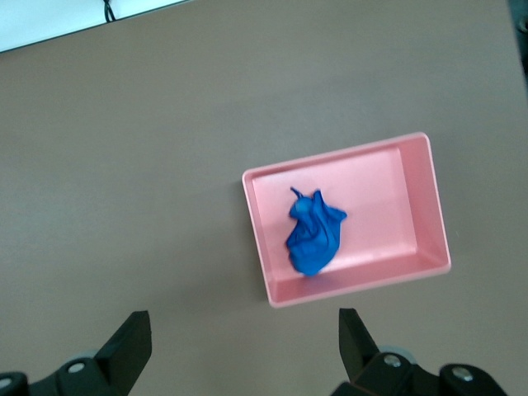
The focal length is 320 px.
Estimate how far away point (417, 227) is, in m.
0.63
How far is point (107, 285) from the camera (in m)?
0.65
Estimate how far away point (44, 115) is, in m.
0.63
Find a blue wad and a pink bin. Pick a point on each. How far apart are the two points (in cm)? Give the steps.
Blue wad: pixel (312, 242), depth ≈ 60.5 cm
Pink bin: pixel (382, 181), depth ≈ 63.2 cm
Offset in the image plane ≈ 18.5 cm
Depth offset = 63.2 - 60.5 = 2.7 cm
Distance = sqrt(offset in the image plane^2 + depth offset^2) = sqrt(18.5^2 + 2.7^2) = 18.7 cm
